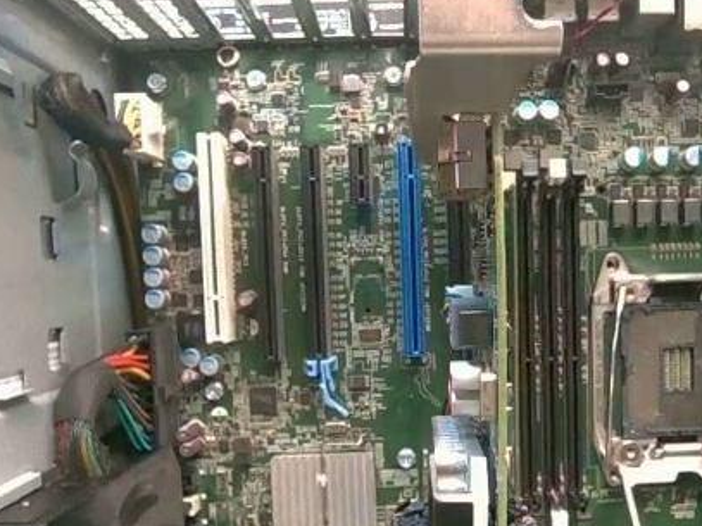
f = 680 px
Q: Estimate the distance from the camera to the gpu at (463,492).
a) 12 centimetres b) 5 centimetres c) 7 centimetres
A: a) 12 centimetres
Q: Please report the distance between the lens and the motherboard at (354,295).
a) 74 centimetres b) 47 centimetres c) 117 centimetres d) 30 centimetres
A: d) 30 centimetres
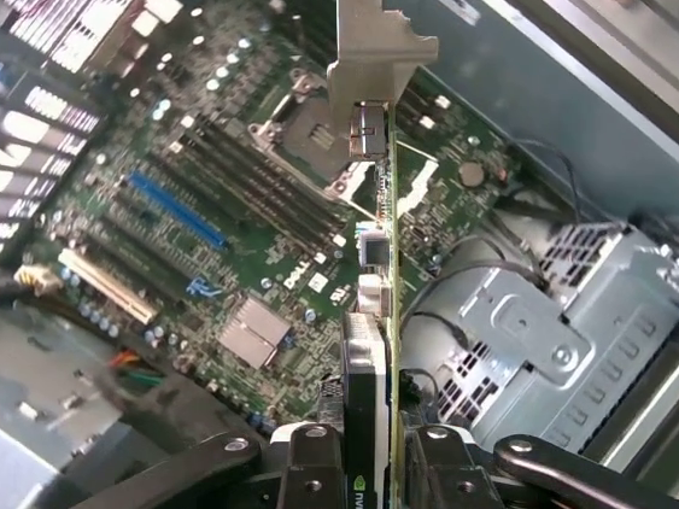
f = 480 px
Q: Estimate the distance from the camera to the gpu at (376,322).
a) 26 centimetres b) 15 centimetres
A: b) 15 centimetres
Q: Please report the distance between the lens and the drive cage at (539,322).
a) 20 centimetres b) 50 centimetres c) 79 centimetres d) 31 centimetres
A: d) 31 centimetres
